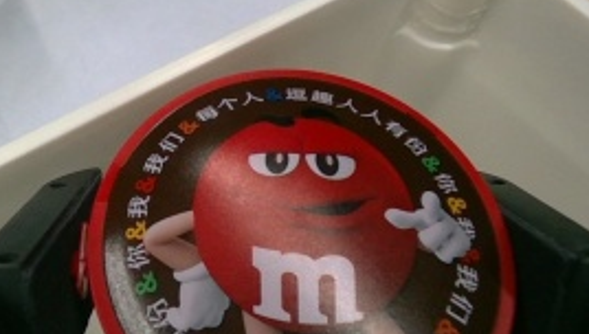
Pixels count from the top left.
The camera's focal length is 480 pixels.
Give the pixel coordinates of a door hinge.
This photo doesn't show any door hinge.
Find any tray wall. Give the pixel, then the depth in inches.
(445,40), 5.8 in
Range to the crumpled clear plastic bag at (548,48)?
I don't see the crumpled clear plastic bag anywhere in the frame.
